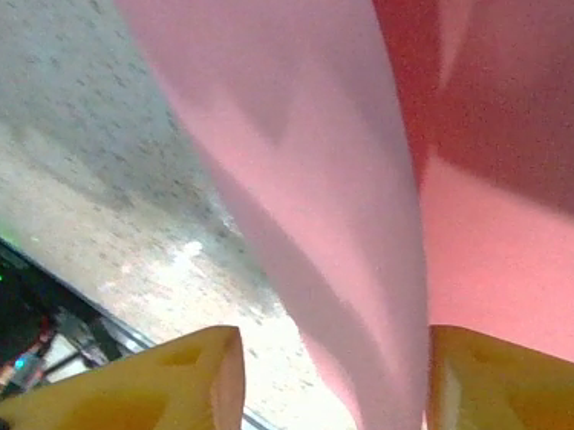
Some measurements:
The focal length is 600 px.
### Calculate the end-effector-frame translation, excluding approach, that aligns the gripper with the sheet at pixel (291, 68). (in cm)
left: 0.8 centimeters / up: 3.2 centimeters

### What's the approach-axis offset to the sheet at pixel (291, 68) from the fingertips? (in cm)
roughly 4.4 centimeters

